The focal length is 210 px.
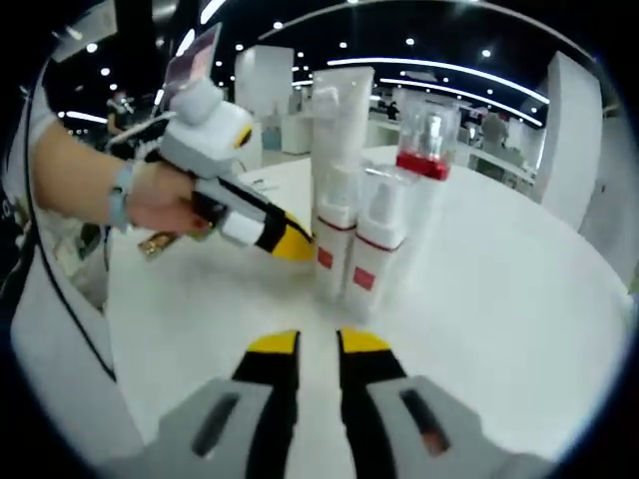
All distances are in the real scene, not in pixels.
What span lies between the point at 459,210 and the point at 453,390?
1.190 feet

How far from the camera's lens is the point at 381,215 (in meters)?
0.111

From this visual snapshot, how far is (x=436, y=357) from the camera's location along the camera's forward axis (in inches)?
5.19

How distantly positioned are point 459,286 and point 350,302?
141 millimetres

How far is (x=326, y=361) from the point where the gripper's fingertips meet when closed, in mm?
38

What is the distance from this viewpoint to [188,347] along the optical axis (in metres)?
0.131

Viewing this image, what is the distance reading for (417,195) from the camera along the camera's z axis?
4.76 inches

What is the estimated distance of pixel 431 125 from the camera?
101mm

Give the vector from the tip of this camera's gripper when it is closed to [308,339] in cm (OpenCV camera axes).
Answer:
(-2.1, 2.5, 2.4)

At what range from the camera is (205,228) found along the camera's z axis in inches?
7.32

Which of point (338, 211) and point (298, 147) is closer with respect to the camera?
point (338, 211)

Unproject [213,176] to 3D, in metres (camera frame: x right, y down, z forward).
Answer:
(-0.088, -0.051, 0.151)

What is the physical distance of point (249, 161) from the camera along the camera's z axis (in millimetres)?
1859

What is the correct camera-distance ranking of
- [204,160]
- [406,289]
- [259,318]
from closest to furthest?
1. [204,160]
2. [259,318]
3. [406,289]

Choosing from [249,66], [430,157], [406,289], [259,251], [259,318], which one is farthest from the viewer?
[249,66]

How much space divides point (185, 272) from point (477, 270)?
36.0 centimetres

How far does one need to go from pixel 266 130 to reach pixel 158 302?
408.9cm

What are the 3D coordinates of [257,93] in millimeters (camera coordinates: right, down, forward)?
(-1197, -2767, 3156)

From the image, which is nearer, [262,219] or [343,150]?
[343,150]

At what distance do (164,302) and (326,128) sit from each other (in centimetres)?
21.6

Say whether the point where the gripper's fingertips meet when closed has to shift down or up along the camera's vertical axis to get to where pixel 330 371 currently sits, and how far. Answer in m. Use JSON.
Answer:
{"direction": "down", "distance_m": 0.041}

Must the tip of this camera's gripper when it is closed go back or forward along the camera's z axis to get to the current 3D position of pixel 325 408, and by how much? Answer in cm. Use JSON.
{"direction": "back", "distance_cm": 2.2}

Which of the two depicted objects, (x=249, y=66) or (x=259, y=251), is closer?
(x=259, y=251)

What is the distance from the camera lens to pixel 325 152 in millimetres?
124

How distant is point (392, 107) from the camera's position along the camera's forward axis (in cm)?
415.5

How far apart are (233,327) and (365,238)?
13.0 centimetres

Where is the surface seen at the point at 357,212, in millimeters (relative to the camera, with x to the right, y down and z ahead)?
(23, -16, 127)
